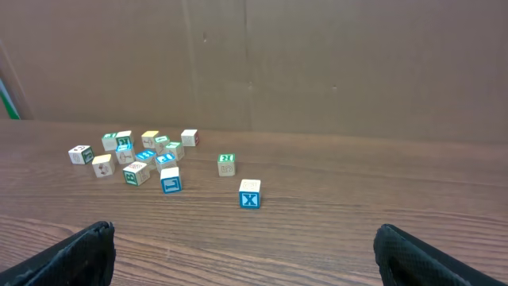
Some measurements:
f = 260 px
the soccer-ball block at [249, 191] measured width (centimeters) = 3.1
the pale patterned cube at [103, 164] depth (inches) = 18.9
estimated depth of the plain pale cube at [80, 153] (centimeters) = 52.3
